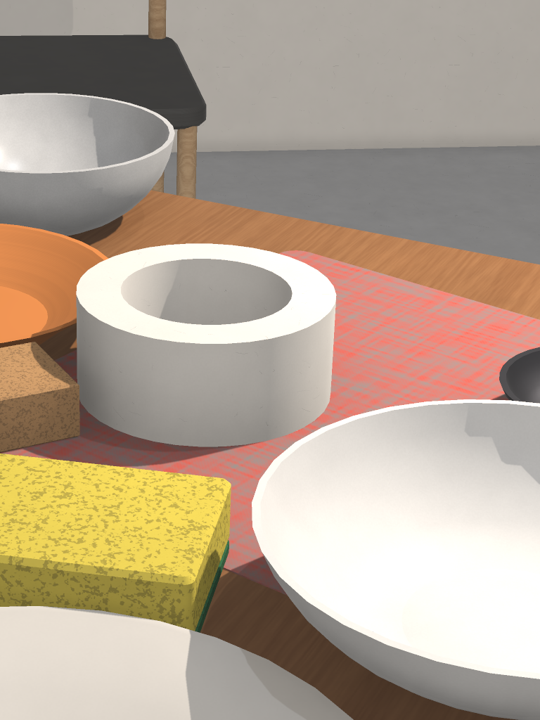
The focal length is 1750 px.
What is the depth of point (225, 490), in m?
0.647
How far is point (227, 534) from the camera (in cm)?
65.6
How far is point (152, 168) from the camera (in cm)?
94.2
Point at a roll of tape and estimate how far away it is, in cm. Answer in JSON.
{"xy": [204, 363], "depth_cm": 72.7}
